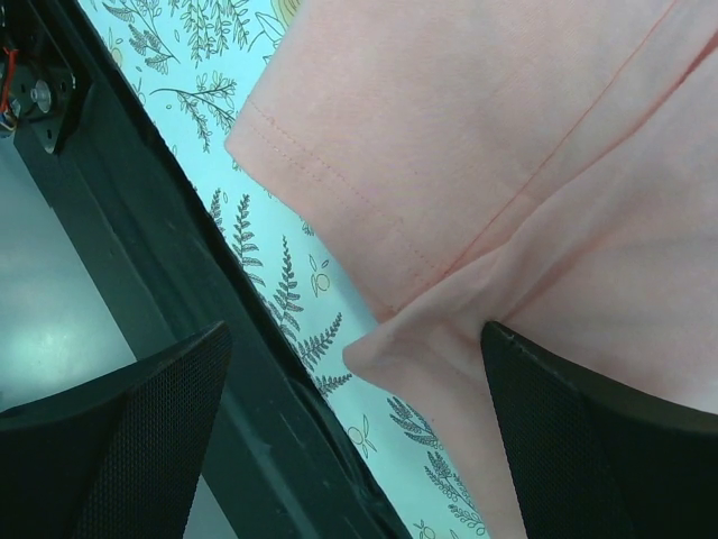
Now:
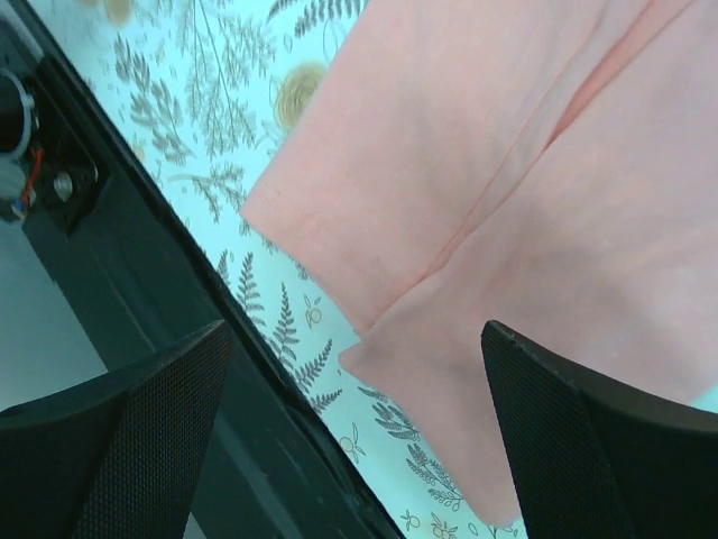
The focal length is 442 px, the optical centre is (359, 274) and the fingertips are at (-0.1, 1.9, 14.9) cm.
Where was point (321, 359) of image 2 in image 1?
[328, 335]
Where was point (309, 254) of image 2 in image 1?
[313, 206]
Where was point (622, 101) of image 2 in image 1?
out of view
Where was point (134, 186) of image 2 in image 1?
[117, 99]
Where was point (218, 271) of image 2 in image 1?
[210, 213]
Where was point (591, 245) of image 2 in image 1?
out of view
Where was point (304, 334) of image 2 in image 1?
[309, 301]
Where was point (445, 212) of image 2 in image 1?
[505, 161]
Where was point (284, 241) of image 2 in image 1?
[280, 188]
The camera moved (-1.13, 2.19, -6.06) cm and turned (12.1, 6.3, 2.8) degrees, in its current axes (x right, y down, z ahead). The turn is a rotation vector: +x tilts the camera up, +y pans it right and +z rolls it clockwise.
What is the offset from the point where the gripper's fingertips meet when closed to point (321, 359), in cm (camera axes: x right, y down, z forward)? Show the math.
Same point in image 1: (328, 335)
Lens distortion: small
With the camera's turn undone = (328, 335) rotated by (-12.1, -6.3, -2.8) degrees = (281, 439)
Parallax in y = 439 − 359 = 80 px
Pixels from centre = 439 − 274 = 165 px
Depth = (focal length × move down − pixels from centre × move ahead) ÷ parallax = (442 × 2.19 − 165 × (-6.06)) ÷ 80 = (967.98 − (-999.9)) ÷ 80 = 1967.88 ÷ 80 = 24.6 cm
Right of the camera = (x − centre x) × depth ÷ focal length = (321 − 359) × 24.6 ÷ 442 = -2.1 cm
Down from the camera = (y − centre y) × depth ÷ focal length = (359 − 274) × 24.6 ÷ 442 = 4.7 cm
Offset = (right, down, depth) − fingertips = (-2.1, 4.7, 24.6) − (-0.1, 1.9, 14.9) = (-2.0, 2.8, 9.7) cm
Would closing now pinch that exact spot? no
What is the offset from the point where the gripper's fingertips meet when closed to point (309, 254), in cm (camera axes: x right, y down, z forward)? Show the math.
Same point in image 1: (313, 206)
Lens distortion: small
With the camera's turn undone = (313, 206) rotated by (-12.1, -6.3, -2.8) degrees = (263, 303)
Parallax in y = 303 − 254 = 49 px
Pixels from centre = 303 − 274 = 29 px
Depth = (focal length × move down − pixels from centre × move ahead) ÷ parallax = (442 × 2.19 − 29 × (-6.06)) ÷ 49 = (967.98 − (-175.74)) ÷ 49 = 1143.72 ÷ 49 = 23.3 cm
Right of the camera = (x − centre x) × depth ÷ focal length = (309 − 359) × 23.3 ÷ 442 = -2.6 cm
Down from the camera = (y − centre y) × depth ÷ focal length = (254 − 274) × 23.3 ÷ 442 = -1.1 cm
Offset = (right, down, depth) − fingertips = (-2.6, -1.1, 23.3) − (-0.1, 1.9, 14.9) = (-2.5, -3.0, 8.4) cm
Would closing now pinch that exact spot? no
